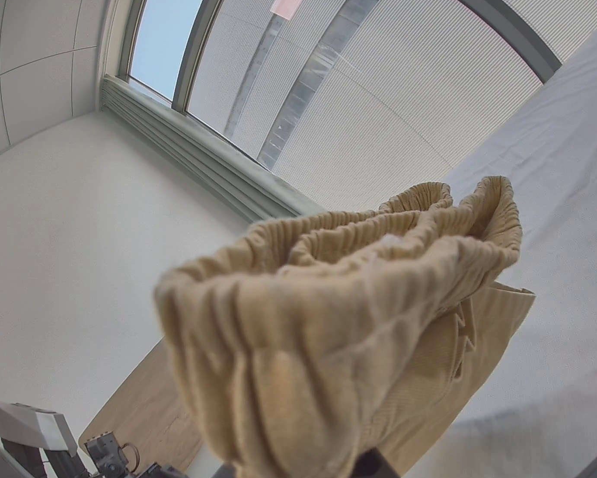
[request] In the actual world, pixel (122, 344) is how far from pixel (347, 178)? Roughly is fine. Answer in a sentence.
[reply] Pixel (122, 344) and pixel (347, 178) are 1.4 meters apart.
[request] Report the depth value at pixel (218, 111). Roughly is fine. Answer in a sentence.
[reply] The range from the camera to pixel (218, 111) is 1.4 meters.
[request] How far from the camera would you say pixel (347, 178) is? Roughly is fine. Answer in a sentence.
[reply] Along the camera's viewing axis, pixel (347, 178) is 1.2 meters out.
